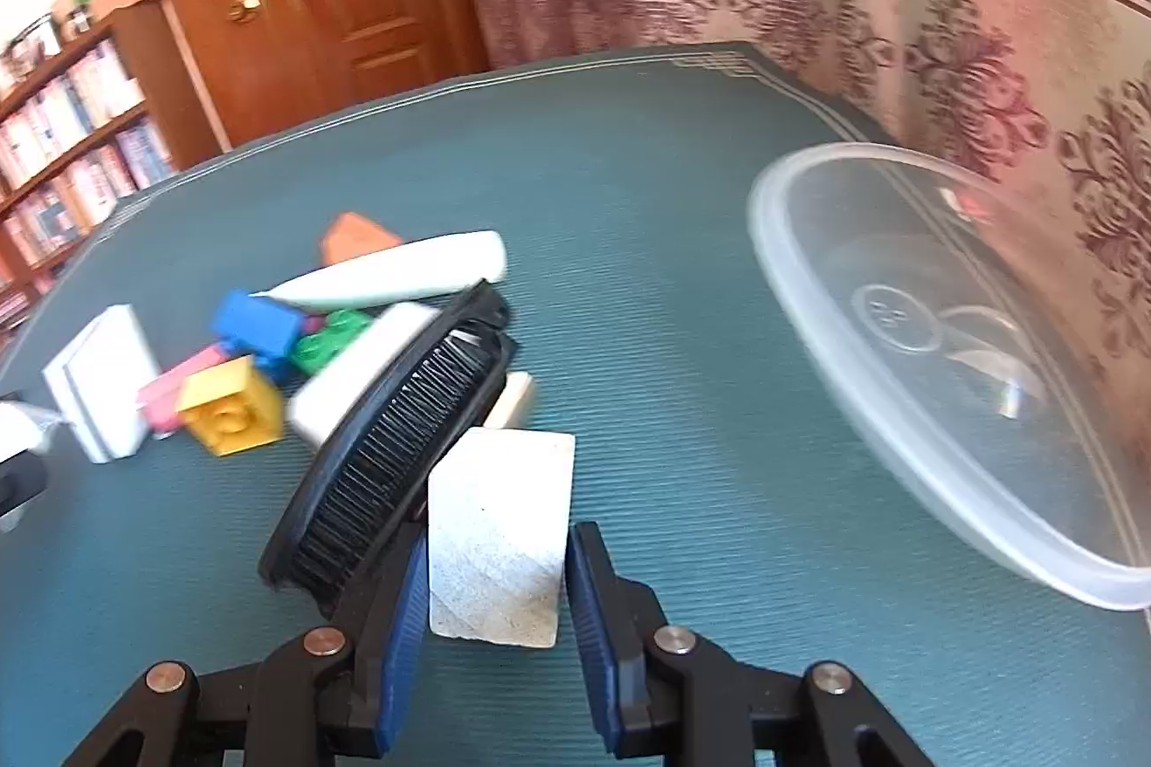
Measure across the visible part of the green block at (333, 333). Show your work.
True size ≈ 3.3 cm
Edges: (297, 366), (359, 311)
Size in the image = √((359 - 297)² + (366 - 311)²) = 83 px
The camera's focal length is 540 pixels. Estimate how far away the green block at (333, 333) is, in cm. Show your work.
Depth = focal length · true size / size in the image = 540 · 3.3 / 83 = 21.5 cm
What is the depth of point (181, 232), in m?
0.396
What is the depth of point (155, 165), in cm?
107.4
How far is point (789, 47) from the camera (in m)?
0.391
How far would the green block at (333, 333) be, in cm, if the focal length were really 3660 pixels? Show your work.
Depth = focal length · true size / size in the image = 3660 · 3.3 / 83 = 145.5 cm
